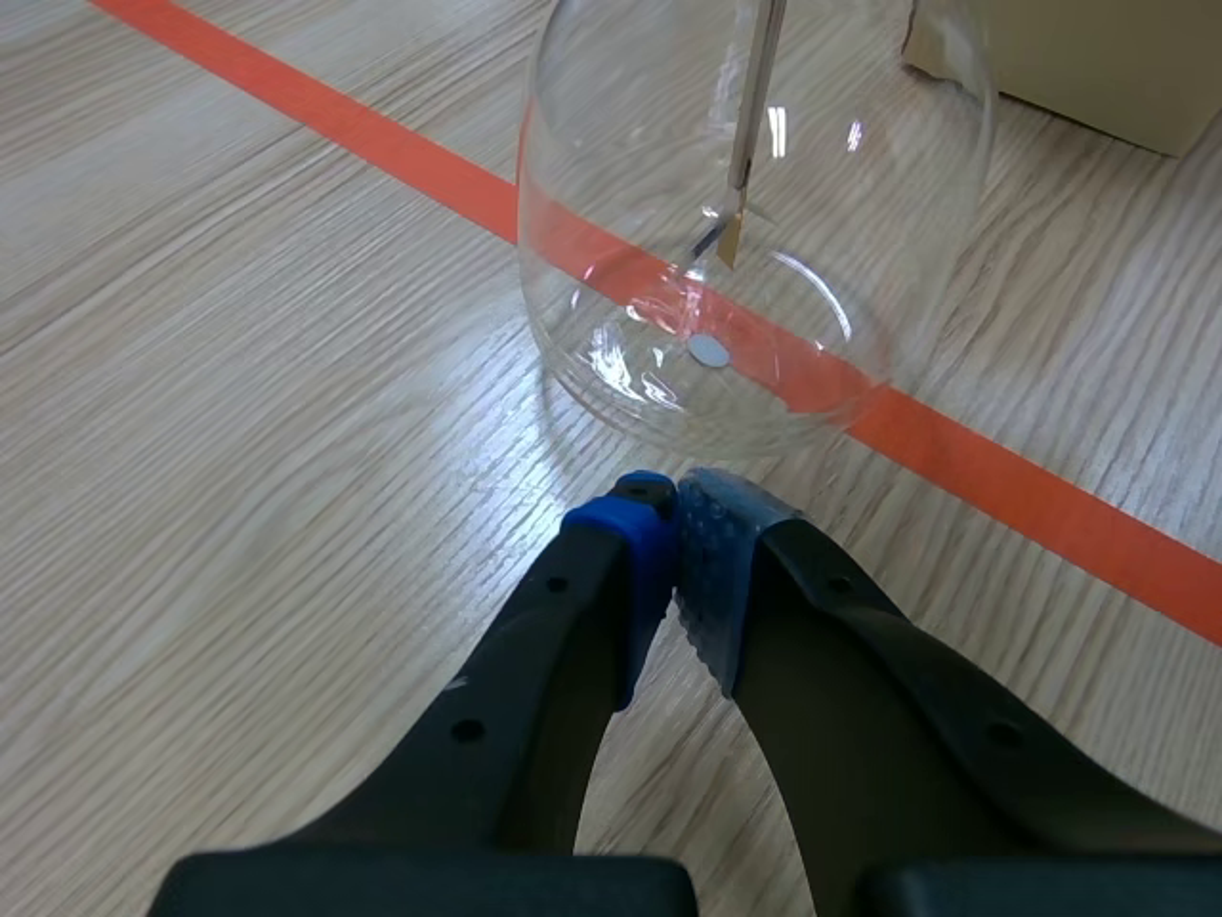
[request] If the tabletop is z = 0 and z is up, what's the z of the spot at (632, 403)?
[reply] around 0.0 centimeters
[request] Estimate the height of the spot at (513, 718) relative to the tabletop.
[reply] around 6.2 centimeters
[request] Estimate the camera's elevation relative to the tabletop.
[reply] around 14.9 centimeters
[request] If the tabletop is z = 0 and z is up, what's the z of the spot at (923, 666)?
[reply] around 5.7 centimeters
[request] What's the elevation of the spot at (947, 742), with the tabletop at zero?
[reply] around 6.5 centimeters
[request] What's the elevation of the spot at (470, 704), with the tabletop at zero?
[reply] around 6.0 centimeters
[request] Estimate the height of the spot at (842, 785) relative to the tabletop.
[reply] around 3.8 centimeters
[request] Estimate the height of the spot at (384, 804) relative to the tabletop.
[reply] around 7.0 centimeters
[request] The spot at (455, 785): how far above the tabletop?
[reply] around 6.8 centimeters
